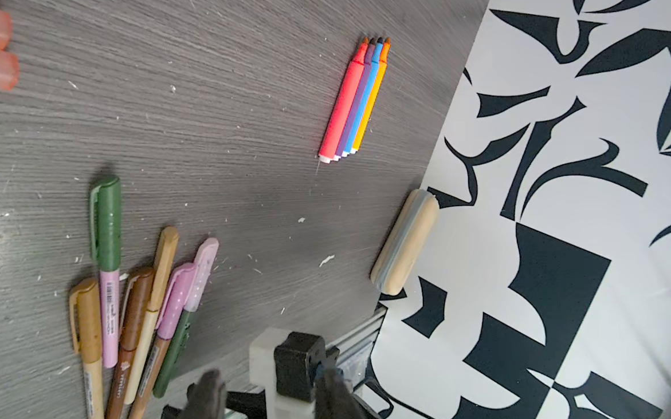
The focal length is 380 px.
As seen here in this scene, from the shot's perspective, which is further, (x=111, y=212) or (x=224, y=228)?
(x=224, y=228)

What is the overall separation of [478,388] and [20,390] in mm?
751

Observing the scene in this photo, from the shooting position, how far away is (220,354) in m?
0.387

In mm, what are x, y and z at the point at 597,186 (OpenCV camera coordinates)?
(407, -38, 696)

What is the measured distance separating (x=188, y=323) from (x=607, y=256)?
660 mm

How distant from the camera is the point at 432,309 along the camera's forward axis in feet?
2.695

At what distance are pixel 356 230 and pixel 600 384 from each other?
46.0 cm

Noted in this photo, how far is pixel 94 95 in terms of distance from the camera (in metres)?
0.187

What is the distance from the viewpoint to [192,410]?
7.8cm

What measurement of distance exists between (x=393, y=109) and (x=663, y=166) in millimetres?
430

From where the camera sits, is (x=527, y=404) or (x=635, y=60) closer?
(x=635, y=60)

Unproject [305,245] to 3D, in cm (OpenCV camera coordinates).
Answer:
(-3.8, 3.8, 45.8)

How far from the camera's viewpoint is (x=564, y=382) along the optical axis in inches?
28.72

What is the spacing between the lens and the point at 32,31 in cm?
15.1

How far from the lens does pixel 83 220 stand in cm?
20.7

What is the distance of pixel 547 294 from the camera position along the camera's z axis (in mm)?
733

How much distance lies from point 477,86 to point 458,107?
4.6 cm

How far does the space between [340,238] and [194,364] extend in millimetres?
248

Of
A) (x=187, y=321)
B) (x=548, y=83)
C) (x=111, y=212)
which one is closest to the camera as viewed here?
(x=111, y=212)

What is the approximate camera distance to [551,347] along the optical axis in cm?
73.5

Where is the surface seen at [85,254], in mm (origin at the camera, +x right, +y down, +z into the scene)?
(-154, 26, 217)

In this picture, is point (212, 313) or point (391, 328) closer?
point (212, 313)

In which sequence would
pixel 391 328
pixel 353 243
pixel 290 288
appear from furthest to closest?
pixel 391 328, pixel 353 243, pixel 290 288
